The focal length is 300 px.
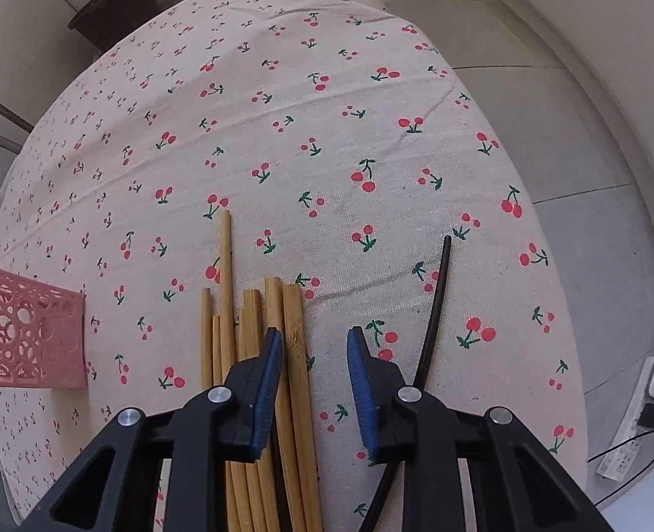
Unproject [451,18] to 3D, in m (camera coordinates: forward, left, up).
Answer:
(0.482, -0.296, 0.570)

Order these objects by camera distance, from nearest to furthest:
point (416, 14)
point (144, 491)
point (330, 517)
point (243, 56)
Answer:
point (144, 491) < point (330, 517) < point (243, 56) < point (416, 14)

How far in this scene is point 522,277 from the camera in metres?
0.117

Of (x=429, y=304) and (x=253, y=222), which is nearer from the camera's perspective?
(x=429, y=304)

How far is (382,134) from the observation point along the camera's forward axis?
146 mm

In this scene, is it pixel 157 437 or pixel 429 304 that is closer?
pixel 157 437

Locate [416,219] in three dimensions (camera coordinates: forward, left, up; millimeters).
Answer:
(133, -41, 21)

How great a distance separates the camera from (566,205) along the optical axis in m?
0.358

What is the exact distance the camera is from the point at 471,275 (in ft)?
0.402

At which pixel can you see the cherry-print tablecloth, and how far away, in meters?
(272,100), 0.164 meters

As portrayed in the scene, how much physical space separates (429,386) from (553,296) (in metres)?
0.072

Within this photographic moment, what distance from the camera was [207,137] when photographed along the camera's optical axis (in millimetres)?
166

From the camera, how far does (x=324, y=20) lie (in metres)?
0.176

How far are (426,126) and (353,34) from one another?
0.331 ft

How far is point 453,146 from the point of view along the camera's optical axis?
0.451 feet

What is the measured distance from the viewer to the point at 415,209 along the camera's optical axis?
0.439 ft

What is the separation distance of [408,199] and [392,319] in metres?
0.055

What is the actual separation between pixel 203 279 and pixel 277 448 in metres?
0.091

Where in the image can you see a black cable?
(429, 332)

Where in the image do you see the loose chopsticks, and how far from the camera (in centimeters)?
(298,373), 12.4 centimeters
